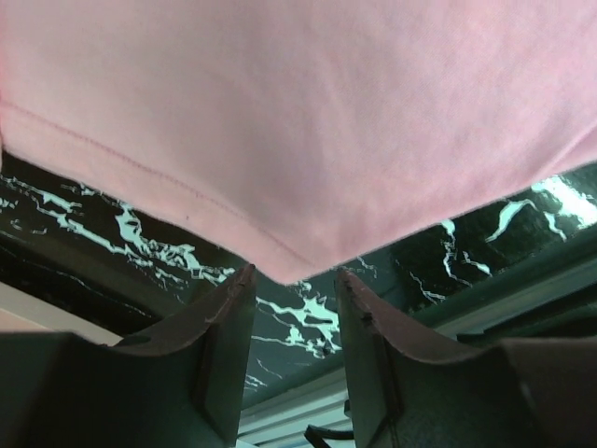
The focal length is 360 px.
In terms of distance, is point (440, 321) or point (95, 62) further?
point (440, 321)

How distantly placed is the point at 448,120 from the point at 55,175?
177 mm

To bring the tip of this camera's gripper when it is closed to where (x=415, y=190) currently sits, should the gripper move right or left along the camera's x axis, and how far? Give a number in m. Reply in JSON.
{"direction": "right", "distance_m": 0.046}

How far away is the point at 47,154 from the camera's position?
0.162 m

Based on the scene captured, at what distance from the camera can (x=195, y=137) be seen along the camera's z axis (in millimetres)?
143

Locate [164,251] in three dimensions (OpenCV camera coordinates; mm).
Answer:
(-75, 13, 201)

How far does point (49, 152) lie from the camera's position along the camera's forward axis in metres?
0.161

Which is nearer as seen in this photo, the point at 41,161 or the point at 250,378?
the point at 41,161

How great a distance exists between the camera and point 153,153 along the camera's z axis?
153 millimetres

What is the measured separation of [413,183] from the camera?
0.137 metres

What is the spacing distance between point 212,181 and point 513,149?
11.7cm

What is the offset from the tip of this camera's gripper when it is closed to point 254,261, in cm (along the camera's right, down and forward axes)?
(-2.1, -0.2, 3.7)

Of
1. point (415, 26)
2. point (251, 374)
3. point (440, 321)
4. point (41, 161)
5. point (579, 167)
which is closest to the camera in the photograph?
point (415, 26)

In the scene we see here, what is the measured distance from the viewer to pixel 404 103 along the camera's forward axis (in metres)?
0.118

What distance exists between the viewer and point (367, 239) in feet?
0.522

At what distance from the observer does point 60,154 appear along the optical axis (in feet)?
0.529

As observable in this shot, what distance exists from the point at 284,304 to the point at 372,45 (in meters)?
0.151

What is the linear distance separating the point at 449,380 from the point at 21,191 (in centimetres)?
22.1

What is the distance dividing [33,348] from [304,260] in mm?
149

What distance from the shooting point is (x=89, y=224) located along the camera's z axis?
0.197 metres

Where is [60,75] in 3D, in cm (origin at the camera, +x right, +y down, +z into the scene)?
(-9.0, -5.7, 13.5)

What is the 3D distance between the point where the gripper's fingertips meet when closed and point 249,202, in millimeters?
40

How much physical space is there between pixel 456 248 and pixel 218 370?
120 mm

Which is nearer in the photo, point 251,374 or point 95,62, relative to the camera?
point 95,62

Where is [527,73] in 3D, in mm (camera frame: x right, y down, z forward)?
(67, -45, 105)

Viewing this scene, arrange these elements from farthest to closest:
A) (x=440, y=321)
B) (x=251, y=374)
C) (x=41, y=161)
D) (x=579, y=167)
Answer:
(x=251, y=374), (x=440, y=321), (x=41, y=161), (x=579, y=167)

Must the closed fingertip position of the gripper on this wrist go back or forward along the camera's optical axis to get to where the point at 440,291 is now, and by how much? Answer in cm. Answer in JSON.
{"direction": "forward", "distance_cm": 3.2}
